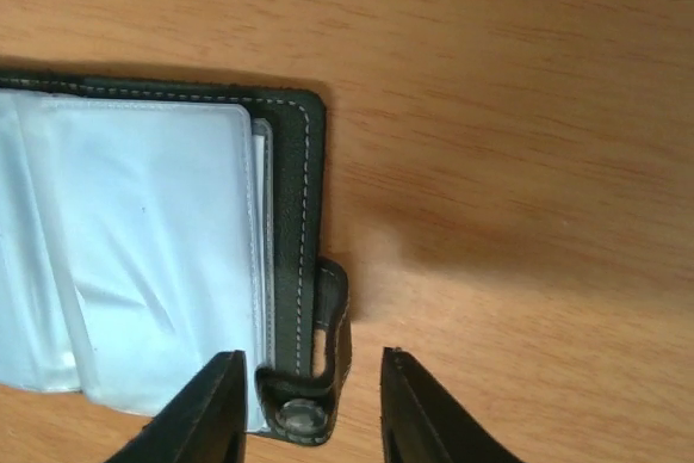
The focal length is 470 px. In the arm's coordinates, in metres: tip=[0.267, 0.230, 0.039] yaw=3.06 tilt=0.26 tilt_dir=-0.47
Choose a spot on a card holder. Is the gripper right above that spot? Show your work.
Card holder: at (307, 285)
Where the gripper would land: (337, 311)
Error right in the image ~ -0.008 m
Error up in the image ~ 0.006 m
Image right, in the arm's axes = (cos(yaw), sin(yaw)) = (cos(3.06), sin(3.06)) = (-0.997, 0.082)
Image up, in the arm's axes = (-sin(yaw), cos(yaw)) = (-0.082, -0.997)
Move = error right * image right + error up * image up = -0.008 * (-0.997, 0.082) + 0.006 * (-0.082, -0.997) = (0.007, -0.007) m
Goal = tip + move = (0.267, 0.230) + (0.007, -0.007) = (0.274, 0.223) m
Length of the move = sqrt(0.007**2 + (-0.007)**2) = 0.010 m
Lined up (within 0.02 m)? 0.010 < 0.02, so yes
